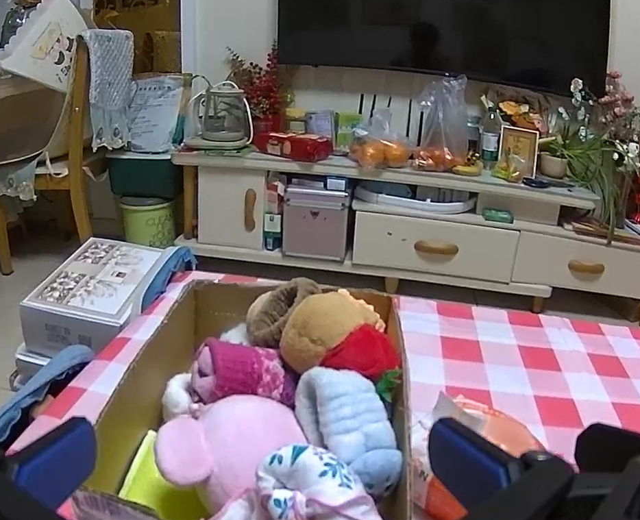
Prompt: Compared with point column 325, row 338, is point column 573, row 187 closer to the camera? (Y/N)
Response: N.

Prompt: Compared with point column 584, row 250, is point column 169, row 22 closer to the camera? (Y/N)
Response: N.

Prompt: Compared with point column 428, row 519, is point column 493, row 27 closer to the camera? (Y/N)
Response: N.

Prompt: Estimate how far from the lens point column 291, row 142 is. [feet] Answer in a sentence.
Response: The depth of point column 291, row 142 is 4.9 ft.

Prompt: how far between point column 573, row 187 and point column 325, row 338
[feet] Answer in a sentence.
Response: The vector from point column 573, row 187 to point column 325, row 338 has a length of 4.7 ft.

